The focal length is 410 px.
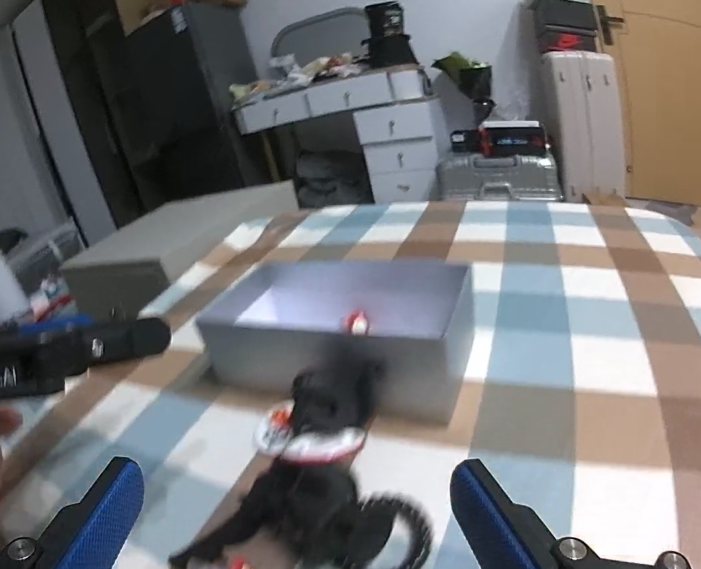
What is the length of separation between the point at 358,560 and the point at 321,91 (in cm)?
184.7

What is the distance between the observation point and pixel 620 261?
1.229 ft

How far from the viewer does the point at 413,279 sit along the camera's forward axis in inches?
11.90

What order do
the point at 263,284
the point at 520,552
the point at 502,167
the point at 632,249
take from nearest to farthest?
the point at 520,552
the point at 263,284
the point at 632,249
the point at 502,167

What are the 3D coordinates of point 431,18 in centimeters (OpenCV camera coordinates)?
(44.8, -137.4, 174.7)

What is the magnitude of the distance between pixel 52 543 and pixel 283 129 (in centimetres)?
241.1

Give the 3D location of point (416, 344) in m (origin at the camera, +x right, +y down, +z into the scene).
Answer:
(0.035, 0.031, 0.211)

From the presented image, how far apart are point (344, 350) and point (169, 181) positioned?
7.921ft

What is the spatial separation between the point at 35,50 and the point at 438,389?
139.75 inches

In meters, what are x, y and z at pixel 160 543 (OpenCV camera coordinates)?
(-0.104, 0.143, 0.177)

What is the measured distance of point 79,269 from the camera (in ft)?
2.213

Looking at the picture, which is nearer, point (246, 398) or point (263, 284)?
point (246, 398)

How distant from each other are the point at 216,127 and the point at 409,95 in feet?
3.244

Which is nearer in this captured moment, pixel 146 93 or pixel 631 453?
pixel 631 453

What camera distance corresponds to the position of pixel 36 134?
2400 mm

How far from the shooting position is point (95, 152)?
239.2cm

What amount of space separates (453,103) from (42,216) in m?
3.160

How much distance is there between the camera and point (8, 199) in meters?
2.408

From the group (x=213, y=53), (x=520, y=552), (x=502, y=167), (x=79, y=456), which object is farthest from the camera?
(x=213, y=53)

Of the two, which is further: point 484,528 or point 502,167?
point 502,167

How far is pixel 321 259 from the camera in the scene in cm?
50.7

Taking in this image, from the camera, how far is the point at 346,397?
21.7cm

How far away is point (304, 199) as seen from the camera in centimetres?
211.3
